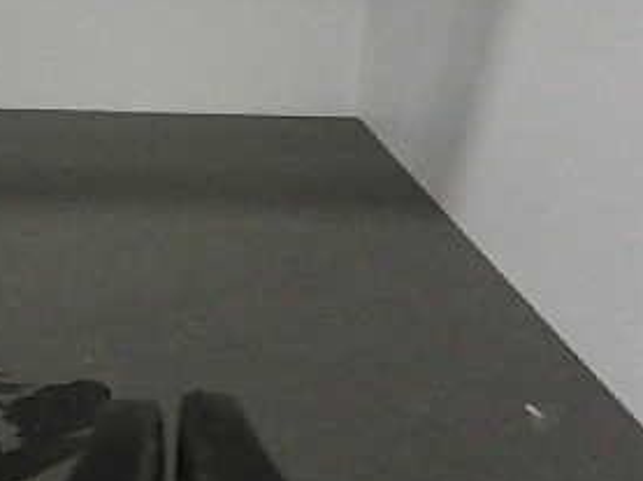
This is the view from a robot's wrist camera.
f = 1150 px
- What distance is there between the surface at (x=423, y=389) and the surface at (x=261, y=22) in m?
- roughly 0.572 m
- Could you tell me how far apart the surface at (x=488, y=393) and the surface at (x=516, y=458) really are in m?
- Just about 0.052 m.
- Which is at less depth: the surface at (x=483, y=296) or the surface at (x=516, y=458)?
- The closer one is the surface at (x=516, y=458).
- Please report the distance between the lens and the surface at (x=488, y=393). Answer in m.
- The surface at (x=488, y=393) sits about 0.469 m away.
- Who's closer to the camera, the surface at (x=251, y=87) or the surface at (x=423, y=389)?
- The surface at (x=423, y=389) is nearer.
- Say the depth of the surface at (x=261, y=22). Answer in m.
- It's 0.977 m away.
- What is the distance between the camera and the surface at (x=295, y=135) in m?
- Maybe 0.917 m.
